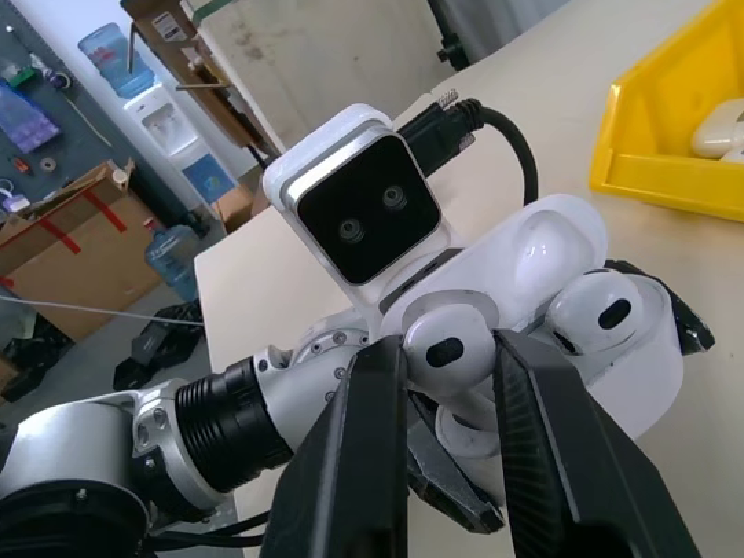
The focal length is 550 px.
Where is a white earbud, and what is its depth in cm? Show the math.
Position in the image: (596, 314)
Opposite edges: (552, 334), (636, 291)
Size in pixels = sqrt((636 - 552)**2 + (334 - 291)**2) = 94 px
Physical size ~ 2.2 cm
Distance = focal length * physical size / size in pixels = 550 * 2.2 / 94 = 12.9 cm
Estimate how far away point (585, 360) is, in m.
0.131
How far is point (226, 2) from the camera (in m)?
0.931
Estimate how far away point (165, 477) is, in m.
0.237
